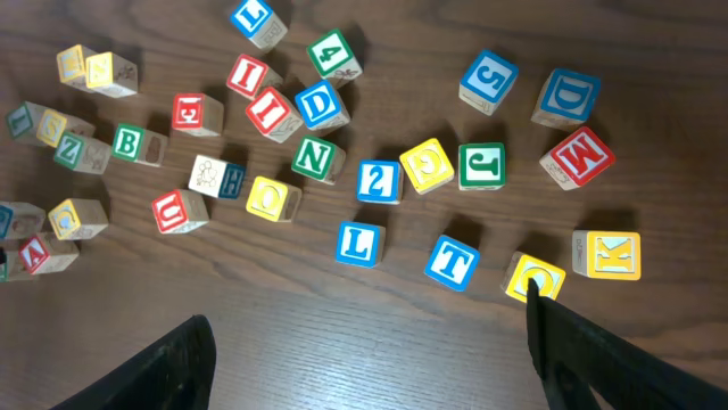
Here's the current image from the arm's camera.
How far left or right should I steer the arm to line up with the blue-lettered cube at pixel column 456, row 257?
I'd say 6.6cm to the right.
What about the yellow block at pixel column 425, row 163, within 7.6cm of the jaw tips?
No
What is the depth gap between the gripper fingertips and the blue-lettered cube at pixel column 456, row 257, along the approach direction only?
Still 14.6cm.
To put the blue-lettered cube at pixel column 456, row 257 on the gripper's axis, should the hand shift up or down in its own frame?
It's down in the gripper's frame.
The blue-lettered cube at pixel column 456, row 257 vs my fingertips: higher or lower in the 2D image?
In the 2D image, the blue-lettered cube at pixel column 456, row 257 appears higher than the fingertips.
